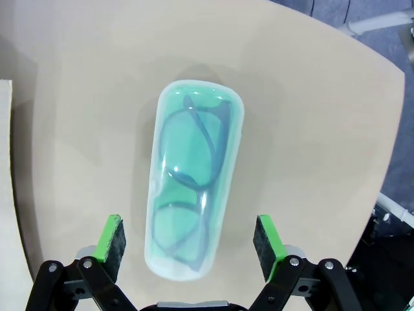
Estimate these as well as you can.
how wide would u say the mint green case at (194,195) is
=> 2.6 inches.
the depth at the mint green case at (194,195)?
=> 7.3 inches.
